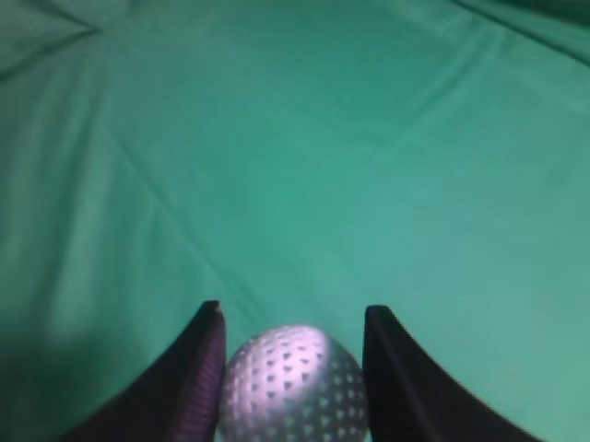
Operator: What's the distance to the spot at pixel (359, 149) from the camera position?
Robot: I'd estimate 42.2 cm.
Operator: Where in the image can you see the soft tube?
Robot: I can't find the soft tube in this picture.
Operator: Judge whether the spot at pixel (465, 141) lies more than 29 cm away from the camera.
Robot: Yes
